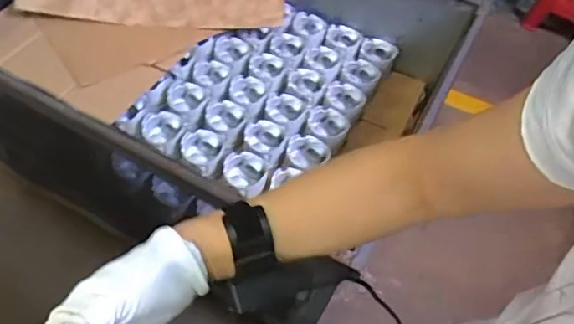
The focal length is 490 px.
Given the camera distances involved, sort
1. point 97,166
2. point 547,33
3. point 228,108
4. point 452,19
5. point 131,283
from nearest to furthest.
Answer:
point 131,283 < point 97,166 < point 228,108 < point 452,19 < point 547,33

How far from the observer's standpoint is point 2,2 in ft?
3.535

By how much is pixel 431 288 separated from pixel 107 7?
43.30 inches

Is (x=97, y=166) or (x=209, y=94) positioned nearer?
(x=97, y=166)

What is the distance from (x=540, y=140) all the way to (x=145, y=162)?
2.037 ft

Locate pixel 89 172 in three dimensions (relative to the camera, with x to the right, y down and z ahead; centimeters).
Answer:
(-43.1, 2.4, 103.3)

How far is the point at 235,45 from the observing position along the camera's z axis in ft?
4.054

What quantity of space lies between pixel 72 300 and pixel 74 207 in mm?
924

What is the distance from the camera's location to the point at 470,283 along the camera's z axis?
1.313 meters

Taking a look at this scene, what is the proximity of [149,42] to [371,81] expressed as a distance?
1.819 ft

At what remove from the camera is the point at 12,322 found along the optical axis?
4.216ft

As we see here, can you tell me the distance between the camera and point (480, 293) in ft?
4.289

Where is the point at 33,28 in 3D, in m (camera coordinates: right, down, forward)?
(-0.593, -0.314, 1.103)

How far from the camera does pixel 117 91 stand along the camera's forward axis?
3.708 feet

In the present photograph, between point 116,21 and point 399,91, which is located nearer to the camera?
point 116,21

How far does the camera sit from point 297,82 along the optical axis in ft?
4.013

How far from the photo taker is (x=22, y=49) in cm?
108.7

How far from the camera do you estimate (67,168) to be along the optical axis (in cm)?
105.3

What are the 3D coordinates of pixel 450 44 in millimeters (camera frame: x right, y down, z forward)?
(417, -302, 1310)

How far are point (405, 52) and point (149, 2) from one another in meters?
0.679

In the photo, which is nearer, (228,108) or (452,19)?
(228,108)

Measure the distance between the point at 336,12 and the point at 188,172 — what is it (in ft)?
2.394

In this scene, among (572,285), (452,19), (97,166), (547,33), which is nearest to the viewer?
(572,285)
